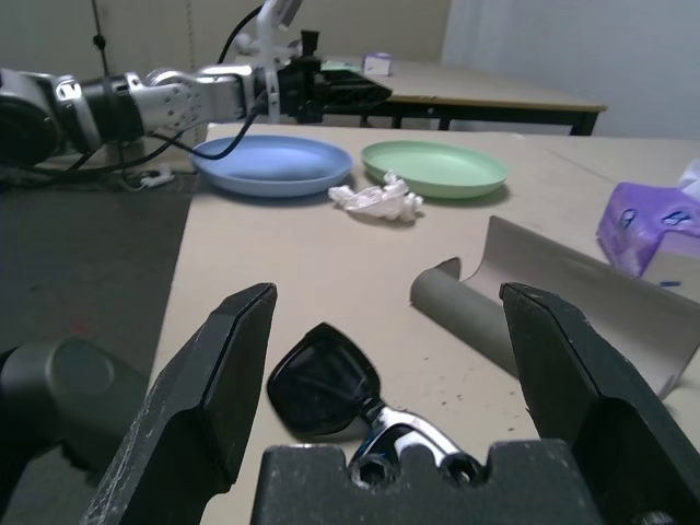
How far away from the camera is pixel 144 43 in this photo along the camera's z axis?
7.663ft

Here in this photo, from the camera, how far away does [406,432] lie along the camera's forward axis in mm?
190

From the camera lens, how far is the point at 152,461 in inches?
2.79

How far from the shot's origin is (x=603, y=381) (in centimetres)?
8.2

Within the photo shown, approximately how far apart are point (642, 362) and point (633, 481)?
241 mm

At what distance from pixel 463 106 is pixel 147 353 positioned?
1.21 m

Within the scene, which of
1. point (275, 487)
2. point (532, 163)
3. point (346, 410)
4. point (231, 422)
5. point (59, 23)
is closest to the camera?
point (275, 487)

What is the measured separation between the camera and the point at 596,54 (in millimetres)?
1921

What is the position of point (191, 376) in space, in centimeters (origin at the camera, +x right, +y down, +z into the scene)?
(-3.1, 2.3, 8.6)

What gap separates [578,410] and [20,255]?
82.24 inches

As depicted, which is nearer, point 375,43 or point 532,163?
point 532,163

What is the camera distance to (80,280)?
62.31 inches

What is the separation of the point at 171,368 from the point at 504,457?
0.215ft

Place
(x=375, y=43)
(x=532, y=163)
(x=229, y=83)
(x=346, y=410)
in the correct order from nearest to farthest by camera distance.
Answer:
1. (x=346, y=410)
2. (x=229, y=83)
3. (x=532, y=163)
4. (x=375, y=43)

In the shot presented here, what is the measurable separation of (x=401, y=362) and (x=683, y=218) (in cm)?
25.9

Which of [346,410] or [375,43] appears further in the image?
[375,43]

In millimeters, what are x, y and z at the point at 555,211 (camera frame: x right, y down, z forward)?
(245, -60, 507)

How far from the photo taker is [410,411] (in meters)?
0.22

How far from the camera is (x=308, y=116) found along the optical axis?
0.45 m

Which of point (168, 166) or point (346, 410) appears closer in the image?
point (346, 410)

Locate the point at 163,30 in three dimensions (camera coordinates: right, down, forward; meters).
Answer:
(-1.003, -1.267, 2.329)

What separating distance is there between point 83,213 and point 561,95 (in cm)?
214.2

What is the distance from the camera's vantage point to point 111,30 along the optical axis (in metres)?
2.27
